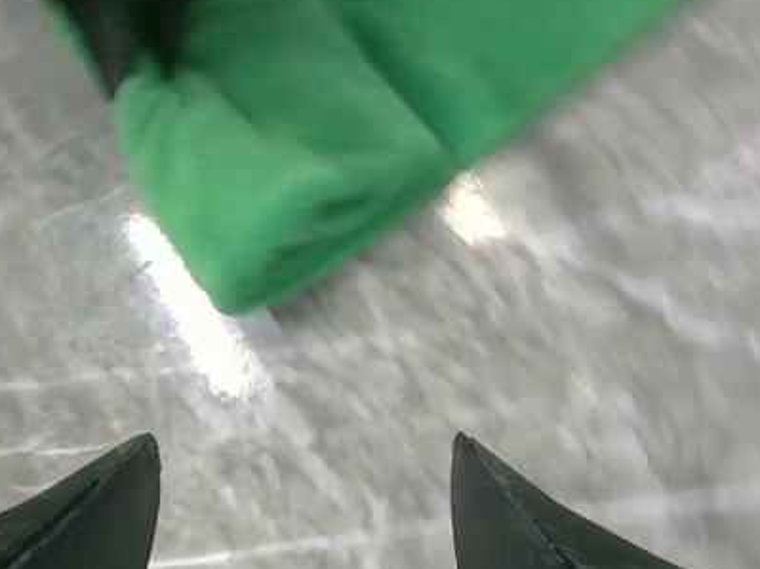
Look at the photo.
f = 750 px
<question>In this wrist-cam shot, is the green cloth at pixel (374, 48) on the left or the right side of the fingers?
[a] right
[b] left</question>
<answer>[a]</answer>
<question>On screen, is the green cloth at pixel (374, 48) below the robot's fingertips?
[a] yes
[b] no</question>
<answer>[b]</answer>
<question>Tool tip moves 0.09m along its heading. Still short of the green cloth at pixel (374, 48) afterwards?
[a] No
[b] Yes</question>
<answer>[b]</answer>
